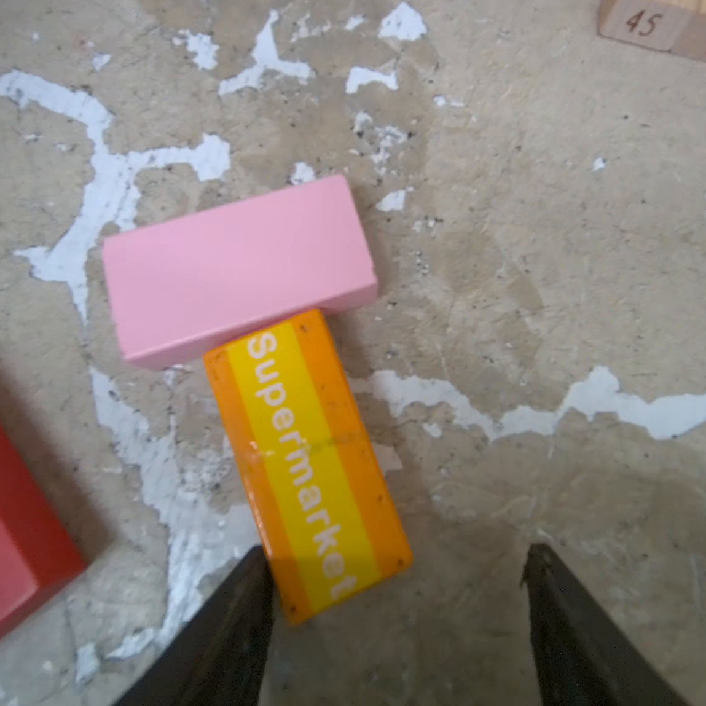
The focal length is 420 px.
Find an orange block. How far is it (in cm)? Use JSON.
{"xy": [324, 512], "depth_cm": 8.8}
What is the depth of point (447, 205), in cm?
12.2
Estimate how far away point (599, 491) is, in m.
0.108
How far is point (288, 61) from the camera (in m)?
0.128
